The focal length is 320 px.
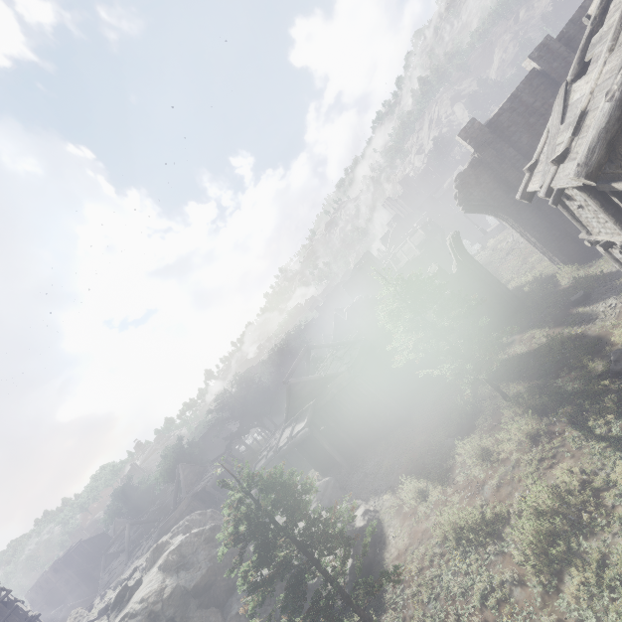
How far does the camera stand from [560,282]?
20667mm

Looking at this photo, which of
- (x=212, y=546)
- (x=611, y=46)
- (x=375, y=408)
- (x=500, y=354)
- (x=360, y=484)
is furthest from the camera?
(x=375, y=408)

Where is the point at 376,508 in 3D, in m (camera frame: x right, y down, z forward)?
(3.53, 10.66, 17.33)

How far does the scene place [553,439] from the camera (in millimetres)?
11990

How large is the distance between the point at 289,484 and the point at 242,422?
138 ft

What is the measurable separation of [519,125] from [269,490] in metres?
24.3

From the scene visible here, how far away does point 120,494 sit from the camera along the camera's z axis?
6848cm

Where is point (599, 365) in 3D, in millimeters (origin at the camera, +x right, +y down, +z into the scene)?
(11782, 2200, 13057)

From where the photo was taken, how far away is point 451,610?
1003 centimetres

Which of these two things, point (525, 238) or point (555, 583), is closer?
point (555, 583)

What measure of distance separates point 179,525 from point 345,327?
2419 centimetres

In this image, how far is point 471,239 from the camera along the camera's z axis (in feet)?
224

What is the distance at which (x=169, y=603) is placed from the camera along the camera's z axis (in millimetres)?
13253

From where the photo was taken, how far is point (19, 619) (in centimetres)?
1788

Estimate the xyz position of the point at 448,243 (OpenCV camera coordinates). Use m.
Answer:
(9.74, -4.75, 22.48)

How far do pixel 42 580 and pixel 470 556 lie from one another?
82436mm

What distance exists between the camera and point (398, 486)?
1601cm

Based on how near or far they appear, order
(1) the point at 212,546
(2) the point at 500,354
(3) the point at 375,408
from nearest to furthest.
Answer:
(1) the point at 212,546 < (2) the point at 500,354 < (3) the point at 375,408

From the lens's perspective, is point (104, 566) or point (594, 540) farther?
point (104, 566)

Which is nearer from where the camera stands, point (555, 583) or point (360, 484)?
point (555, 583)

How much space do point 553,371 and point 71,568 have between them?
87.8 metres

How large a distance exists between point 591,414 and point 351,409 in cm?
1486

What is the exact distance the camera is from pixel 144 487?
2753 inches
